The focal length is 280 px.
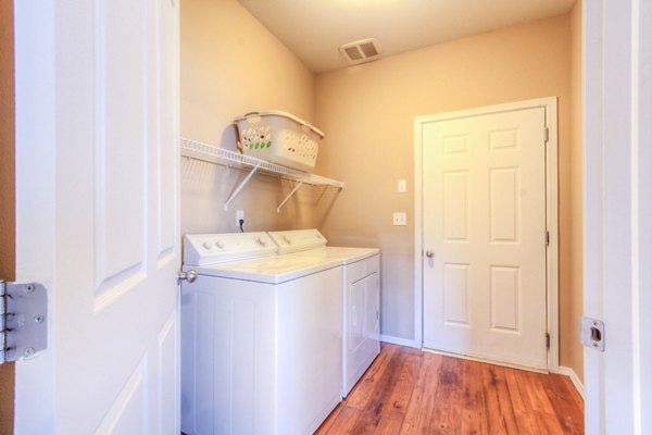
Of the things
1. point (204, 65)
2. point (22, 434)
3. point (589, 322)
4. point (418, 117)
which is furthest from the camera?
point (418, 117)

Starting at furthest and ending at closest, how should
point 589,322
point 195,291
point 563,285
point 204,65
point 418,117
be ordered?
1. point 418,117
2. point 563,285
3. point 204,65
4. point 195,291
5. point 589,322

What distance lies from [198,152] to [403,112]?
1797 millimetres

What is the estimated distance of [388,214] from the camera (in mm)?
2629

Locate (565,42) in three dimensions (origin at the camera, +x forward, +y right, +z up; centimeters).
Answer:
(206, 174, 126)

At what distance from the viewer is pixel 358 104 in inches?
109

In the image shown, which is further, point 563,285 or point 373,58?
point 373,58

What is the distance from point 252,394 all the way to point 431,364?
156cm

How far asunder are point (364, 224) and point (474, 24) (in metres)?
1.82

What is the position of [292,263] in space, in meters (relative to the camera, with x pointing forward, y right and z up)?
(1.56, -0.18, -0.25)

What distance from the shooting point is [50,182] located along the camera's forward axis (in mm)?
330

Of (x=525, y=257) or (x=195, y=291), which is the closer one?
(x=195, y=291)

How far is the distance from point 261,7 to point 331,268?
1.93 meters

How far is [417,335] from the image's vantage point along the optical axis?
8.18 ft

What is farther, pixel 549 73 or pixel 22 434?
pixel 549 73

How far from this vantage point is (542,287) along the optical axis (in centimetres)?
212

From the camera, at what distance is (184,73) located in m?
1.60

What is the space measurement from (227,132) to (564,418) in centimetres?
267

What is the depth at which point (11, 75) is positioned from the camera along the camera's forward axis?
1.02 ft

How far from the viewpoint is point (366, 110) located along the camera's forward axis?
274 cm

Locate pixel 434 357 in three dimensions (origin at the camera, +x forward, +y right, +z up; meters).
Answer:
(2.35, 0.90, -1.16)

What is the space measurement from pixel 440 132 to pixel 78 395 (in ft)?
8.56

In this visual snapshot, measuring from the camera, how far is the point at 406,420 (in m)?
1.61
